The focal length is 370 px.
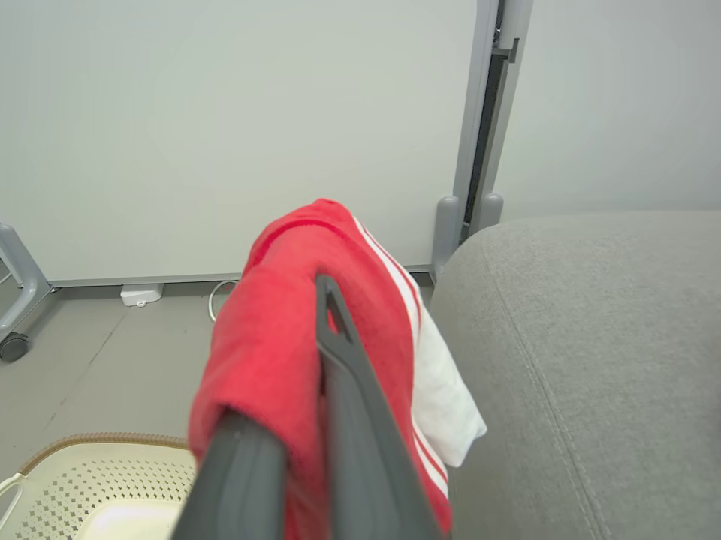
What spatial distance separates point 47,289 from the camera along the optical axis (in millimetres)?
791

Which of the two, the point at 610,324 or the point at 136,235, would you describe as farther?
the point at 136,235

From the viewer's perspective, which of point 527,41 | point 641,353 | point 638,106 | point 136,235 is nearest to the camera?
point 641,353

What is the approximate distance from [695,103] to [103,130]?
1003mm

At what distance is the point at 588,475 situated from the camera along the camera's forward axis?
0.23m

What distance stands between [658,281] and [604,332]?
0.274 feet

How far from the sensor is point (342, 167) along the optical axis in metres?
0.67

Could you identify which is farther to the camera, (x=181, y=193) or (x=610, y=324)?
(x=181, y=193)

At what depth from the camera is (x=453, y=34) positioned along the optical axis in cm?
55.7

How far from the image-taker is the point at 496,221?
759 millimetres

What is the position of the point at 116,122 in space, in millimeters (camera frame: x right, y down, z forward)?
(-430, -262, 586)

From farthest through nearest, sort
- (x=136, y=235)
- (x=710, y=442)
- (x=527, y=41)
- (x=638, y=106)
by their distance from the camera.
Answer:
(x=136, y=235)
(x=638, y=106)
(x=527, y=41)
(x=710, y=442)

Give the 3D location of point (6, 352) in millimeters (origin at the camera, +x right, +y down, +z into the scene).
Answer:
(-758, 179, 674)

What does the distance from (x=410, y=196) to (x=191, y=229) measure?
1.476ft

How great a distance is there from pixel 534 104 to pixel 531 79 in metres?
0.04

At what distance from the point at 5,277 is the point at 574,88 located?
1.45m

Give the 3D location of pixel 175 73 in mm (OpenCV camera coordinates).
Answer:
(-299, -321, 550)

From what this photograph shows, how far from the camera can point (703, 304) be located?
30.3 cm

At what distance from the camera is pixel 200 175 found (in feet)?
2.16

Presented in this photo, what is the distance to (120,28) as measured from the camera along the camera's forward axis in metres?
0.51

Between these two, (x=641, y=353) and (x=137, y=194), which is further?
(x=137, y=194)

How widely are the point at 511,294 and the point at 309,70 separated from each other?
1.496ft

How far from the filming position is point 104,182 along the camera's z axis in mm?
652
